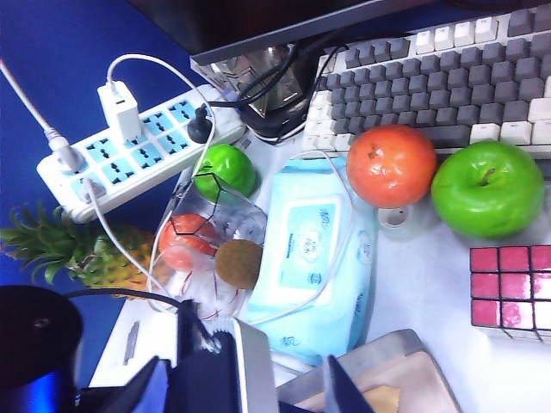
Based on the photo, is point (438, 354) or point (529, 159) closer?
point (529, 159)

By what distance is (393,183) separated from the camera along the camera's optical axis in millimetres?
335

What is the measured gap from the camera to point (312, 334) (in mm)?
365

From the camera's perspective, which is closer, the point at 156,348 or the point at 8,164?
the point at 8,164

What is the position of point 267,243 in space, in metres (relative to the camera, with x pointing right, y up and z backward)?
(-0.015, -0.042, -0.438)

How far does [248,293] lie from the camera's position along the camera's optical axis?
1.576ft

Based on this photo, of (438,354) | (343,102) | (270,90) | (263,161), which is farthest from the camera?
(263,161)

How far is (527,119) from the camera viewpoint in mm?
327

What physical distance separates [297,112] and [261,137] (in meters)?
0.076

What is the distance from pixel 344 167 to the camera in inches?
16.37

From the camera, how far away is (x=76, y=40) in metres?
0.530

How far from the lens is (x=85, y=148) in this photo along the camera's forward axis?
0.520 m

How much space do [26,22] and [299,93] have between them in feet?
1.152

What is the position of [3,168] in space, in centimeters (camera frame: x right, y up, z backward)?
(-34.3, 4.6, -48.7)

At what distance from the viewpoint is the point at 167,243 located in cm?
49.0

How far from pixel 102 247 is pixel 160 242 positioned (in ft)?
0.256

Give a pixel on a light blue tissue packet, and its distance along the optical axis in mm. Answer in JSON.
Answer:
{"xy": [314, 259], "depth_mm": 390}

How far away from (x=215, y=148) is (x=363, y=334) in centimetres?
30.0
